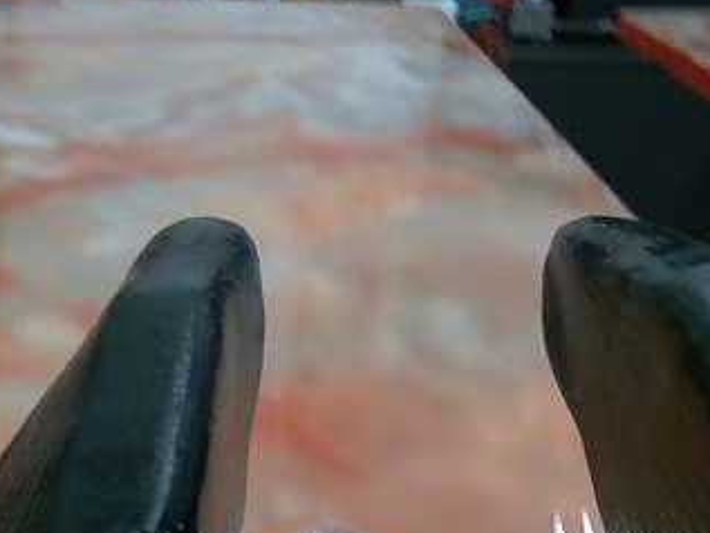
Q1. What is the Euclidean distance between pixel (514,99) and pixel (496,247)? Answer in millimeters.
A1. 203 millimeters.

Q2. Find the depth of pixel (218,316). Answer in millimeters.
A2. 73 millimeters.

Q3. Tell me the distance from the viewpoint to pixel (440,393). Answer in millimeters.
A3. 253 millimeters.

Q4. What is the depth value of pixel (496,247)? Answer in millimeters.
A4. 344 millimeters.

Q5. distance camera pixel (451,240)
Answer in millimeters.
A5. 349 millimeters.

